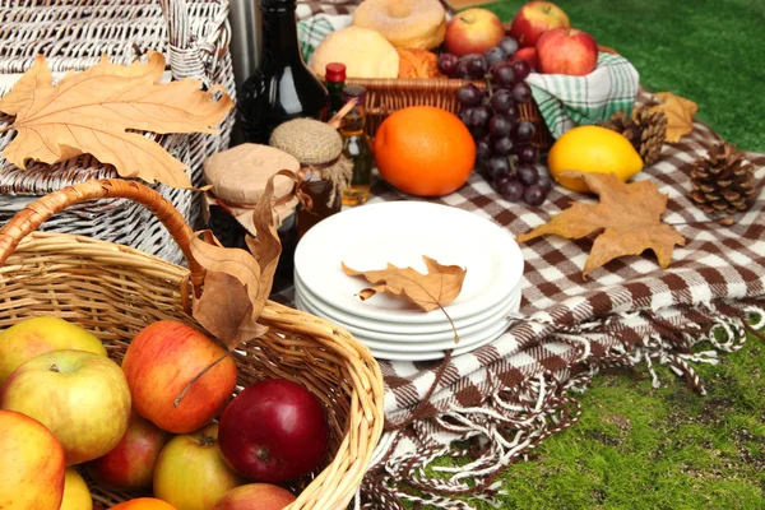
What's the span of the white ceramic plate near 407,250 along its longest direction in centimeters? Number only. 17
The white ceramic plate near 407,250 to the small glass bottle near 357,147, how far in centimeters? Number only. 13
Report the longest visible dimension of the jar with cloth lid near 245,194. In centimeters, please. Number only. 10
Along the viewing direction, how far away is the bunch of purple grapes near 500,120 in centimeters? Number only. 104
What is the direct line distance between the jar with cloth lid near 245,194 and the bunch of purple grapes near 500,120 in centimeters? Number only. 27
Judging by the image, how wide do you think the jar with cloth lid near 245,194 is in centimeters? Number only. 7
